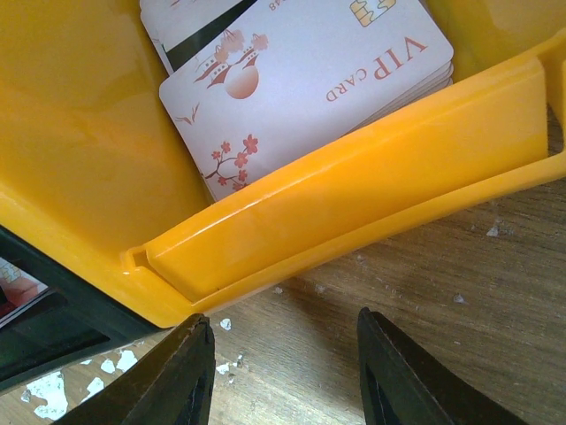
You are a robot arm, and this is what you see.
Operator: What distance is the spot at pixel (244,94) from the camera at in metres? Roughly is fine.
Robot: 0.11
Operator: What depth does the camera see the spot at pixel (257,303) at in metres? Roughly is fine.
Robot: 0.12
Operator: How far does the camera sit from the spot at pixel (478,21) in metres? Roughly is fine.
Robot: 0.09
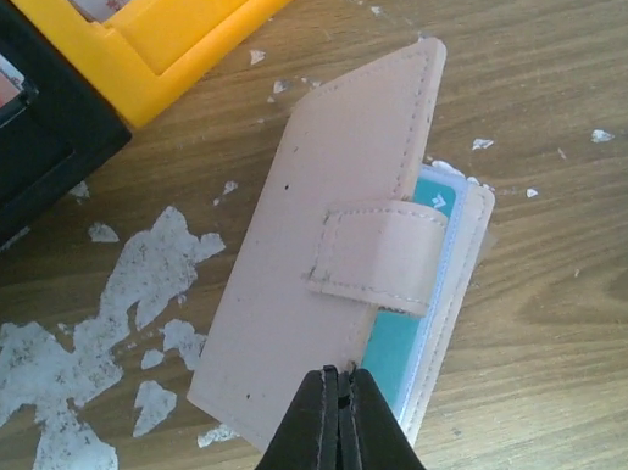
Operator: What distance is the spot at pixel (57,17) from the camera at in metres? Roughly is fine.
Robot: 0.12
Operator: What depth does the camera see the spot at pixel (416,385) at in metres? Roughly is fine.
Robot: 0.16
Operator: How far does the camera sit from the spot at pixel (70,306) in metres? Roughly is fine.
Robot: 0.17
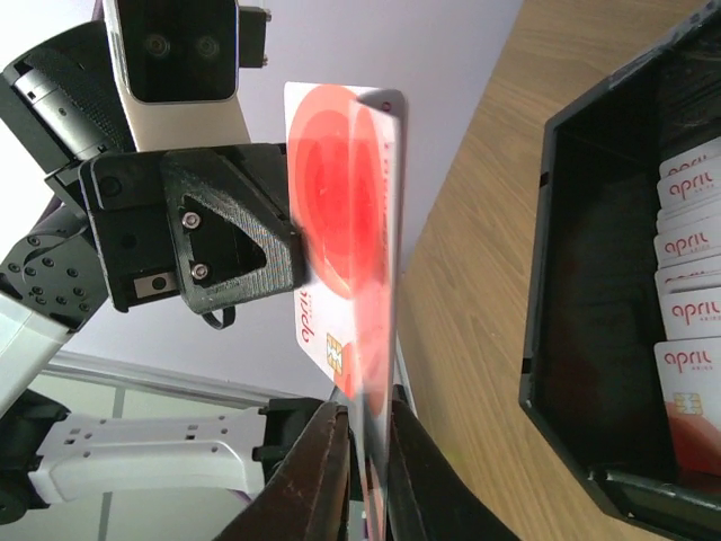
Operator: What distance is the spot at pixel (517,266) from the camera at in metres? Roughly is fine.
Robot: 0.35
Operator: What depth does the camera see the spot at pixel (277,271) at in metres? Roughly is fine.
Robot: 0.14
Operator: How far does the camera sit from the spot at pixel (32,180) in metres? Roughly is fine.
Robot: 0.54
